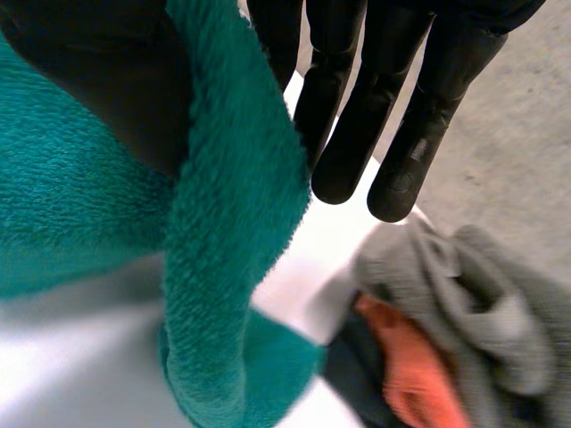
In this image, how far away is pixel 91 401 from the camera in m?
0.202

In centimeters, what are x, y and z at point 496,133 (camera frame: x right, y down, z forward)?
(36.4, -13.2, 59.3)

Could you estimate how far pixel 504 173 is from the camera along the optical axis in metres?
0.603

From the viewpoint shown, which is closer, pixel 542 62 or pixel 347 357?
pixel 347 357

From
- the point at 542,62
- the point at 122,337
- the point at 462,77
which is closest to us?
the point at 462,77

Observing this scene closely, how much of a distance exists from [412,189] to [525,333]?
0.535 feet

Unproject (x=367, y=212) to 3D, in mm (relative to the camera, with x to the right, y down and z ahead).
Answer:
(132, 2, 547)

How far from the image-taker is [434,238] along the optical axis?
0.297 metres

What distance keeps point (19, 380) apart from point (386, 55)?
0.240 meters

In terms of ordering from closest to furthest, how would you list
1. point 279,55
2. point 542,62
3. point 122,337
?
point 279,55
point 122,337
point 542,62

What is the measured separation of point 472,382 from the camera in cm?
23.4

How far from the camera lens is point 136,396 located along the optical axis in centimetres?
21.7

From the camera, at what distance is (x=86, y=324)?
22.5 centimetres

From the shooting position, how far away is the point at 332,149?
0.131 m

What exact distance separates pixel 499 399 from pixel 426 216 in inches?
19.62

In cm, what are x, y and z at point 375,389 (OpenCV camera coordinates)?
(7.7, 14.8, 29.0)

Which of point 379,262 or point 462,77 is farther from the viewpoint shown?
point 379,262

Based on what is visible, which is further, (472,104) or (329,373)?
(472,104)

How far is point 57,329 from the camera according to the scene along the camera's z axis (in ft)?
0.700

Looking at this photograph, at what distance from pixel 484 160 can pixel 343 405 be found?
504mm

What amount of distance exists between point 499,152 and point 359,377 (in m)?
0.494

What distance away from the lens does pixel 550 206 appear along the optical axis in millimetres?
580

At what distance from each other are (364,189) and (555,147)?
1.007ft
